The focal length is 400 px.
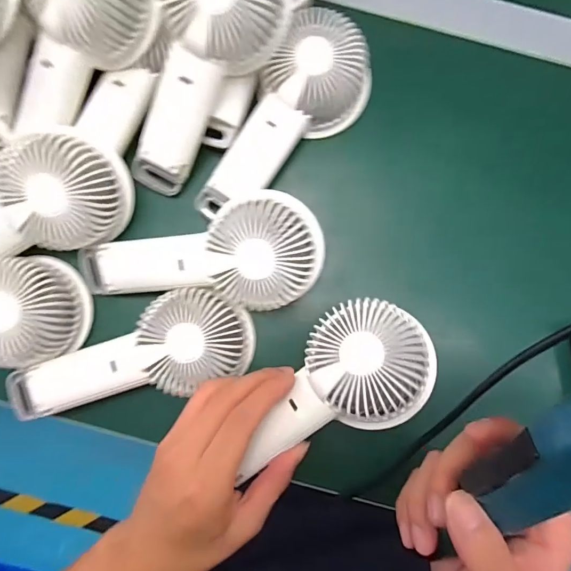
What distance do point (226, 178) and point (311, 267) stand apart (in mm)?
97

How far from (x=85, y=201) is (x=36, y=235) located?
44mm

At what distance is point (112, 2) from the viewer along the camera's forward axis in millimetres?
274

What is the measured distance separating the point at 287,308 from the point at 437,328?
0.476m

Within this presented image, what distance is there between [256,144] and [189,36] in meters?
0.081

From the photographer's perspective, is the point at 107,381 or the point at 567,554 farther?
the point at 107,381

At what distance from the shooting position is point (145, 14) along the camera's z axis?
290 millimetres

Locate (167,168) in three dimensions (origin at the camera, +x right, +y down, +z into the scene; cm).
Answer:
(-9.1, -9.0, 31.7)

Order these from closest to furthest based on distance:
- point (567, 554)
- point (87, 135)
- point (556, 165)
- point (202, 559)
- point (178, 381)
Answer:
point (567, 554) < point (202, 559) < point (178, 381) < point (87, 135) < point (556, 165)

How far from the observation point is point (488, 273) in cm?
67.4

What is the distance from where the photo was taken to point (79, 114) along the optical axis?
321 millimetres

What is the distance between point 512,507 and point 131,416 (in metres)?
0.274

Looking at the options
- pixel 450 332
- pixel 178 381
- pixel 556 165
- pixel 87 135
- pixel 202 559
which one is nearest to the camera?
pixel 202 559

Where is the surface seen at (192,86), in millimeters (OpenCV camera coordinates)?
(-65, -139, 292)

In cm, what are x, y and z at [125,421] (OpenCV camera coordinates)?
(-13.0, 11.3, 32.6)

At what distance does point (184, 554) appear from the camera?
0.238 m

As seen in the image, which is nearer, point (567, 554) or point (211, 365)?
point (567, 554)

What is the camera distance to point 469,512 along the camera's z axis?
184 mm

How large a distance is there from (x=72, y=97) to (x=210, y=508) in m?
0.306

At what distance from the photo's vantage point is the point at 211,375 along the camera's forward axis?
28.9cm

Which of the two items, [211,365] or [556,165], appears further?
[556,165]

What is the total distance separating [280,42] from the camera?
303mm

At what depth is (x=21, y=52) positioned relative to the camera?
0.329 m
